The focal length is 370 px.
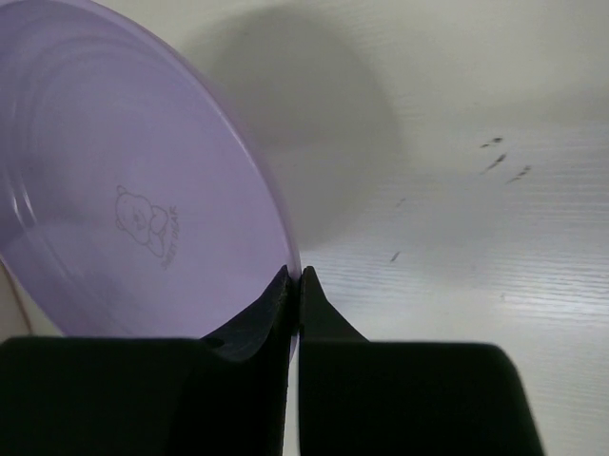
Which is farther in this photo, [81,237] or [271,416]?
[81,237]

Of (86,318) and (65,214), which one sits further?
(86,318)

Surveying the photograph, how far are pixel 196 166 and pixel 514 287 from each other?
0.616 ft

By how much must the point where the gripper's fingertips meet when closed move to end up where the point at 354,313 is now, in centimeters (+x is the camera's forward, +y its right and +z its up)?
(11.2, 3.5, -4.2)

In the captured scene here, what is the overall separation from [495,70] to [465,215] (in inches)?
3.04

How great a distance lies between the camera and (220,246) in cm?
17.2

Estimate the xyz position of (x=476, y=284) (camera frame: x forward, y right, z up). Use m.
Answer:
(0.224, 0.098, -0.036)

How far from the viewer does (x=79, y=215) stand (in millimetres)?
202

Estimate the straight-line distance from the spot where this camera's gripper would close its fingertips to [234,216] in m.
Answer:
0.038

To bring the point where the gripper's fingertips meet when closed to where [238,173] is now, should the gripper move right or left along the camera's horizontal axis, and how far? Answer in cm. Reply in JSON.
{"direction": "left", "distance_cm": 2.4}

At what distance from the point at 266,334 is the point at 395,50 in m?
0.175

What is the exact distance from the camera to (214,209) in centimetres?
16.4

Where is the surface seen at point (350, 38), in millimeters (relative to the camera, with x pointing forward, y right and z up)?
(204, 21, 103)

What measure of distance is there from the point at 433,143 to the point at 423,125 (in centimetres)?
1.1

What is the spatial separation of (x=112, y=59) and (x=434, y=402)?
0.552 ft

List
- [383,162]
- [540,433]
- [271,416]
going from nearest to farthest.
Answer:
[271,416] → [383,162] → [540,433]

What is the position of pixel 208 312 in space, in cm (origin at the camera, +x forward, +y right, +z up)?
(19.4, -5.4, -4.5)

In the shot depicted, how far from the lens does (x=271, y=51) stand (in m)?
0.221

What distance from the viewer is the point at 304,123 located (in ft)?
0.750

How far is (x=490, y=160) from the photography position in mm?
199

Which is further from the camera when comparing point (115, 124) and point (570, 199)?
point (570, 199)

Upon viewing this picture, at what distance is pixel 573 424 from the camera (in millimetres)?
232

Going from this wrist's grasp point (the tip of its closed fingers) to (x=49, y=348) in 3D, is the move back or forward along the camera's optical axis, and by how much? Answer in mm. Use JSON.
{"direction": "back", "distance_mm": 116}

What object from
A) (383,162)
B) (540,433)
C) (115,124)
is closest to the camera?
(115,124)

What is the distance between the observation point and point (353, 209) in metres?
0.236

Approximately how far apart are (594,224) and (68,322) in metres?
0.303

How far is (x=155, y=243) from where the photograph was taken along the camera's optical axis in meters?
0.190
